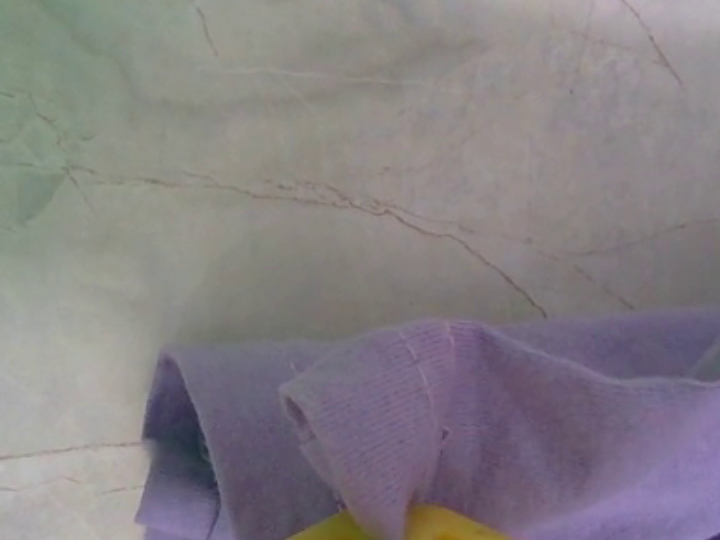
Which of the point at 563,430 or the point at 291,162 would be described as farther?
the point at 291,162

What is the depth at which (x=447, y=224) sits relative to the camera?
0.460ft

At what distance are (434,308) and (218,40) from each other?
63 millimetres

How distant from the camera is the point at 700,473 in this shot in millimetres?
126

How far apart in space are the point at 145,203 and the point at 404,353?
0.207 feet

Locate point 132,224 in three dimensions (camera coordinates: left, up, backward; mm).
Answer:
(41, 8, -135)

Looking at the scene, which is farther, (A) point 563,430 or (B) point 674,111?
(B) point 674,111

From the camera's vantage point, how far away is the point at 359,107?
5.40 inches

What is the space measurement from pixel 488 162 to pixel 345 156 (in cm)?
2.7

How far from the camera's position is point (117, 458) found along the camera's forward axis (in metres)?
0.137

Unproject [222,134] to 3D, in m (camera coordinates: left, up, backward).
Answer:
(0.025, 0.025, -0.135)

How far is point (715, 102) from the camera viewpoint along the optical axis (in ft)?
0.471

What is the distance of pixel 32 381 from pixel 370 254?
66mm

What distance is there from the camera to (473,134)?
14.0 cm

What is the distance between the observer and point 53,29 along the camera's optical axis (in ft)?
0.431

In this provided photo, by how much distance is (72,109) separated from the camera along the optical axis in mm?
133

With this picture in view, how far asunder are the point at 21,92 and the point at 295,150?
0.049 metres

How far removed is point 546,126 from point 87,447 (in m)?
0.105

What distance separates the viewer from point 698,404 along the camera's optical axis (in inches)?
4.81

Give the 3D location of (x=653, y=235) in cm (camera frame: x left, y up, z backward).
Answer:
(-5.9, 0.7, -14.4)
